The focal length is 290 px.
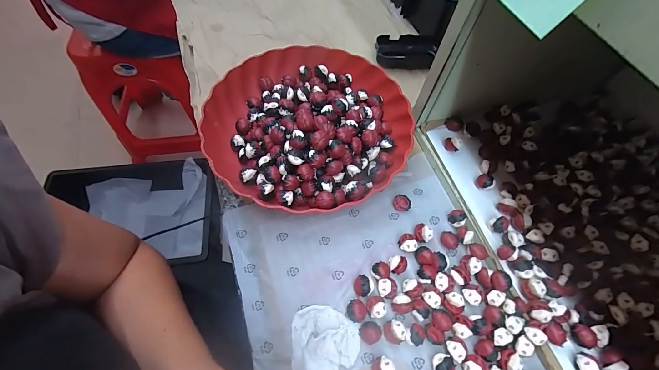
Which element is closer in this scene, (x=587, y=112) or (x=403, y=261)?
(x=403, y=261)

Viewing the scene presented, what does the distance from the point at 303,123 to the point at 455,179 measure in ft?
0.626

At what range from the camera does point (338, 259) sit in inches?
12.03

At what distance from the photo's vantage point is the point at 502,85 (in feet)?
1.146

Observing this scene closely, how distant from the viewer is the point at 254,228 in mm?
321

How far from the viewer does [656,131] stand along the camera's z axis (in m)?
0.361

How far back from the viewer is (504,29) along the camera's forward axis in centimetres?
27.8

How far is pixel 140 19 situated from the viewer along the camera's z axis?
660 millimetres

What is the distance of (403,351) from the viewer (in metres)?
0.272

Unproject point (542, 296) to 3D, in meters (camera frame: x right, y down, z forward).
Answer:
(0.200, 0.104, 0.272)

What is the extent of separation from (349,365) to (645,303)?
0.282 meters

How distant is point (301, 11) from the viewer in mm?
501

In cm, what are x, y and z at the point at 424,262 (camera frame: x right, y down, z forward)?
(9.9, 8.0, 30.1)

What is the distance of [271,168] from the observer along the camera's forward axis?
0.318m

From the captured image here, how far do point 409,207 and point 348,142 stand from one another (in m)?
0.103

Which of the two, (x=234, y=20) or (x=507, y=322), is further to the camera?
(x=234, y=20)

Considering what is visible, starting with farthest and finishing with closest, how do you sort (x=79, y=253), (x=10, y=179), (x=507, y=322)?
(x=507, y=322) > (x=79, y=253) > (x=10, y=179)

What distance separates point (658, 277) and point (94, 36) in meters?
1.035

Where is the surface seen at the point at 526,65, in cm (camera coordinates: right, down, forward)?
(22.3, -13.6, 32.8)

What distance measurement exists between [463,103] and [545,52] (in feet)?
0.307

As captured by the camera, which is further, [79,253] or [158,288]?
[158,288]

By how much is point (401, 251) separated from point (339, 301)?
84mm

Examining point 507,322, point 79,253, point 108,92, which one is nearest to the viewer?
point 79,253
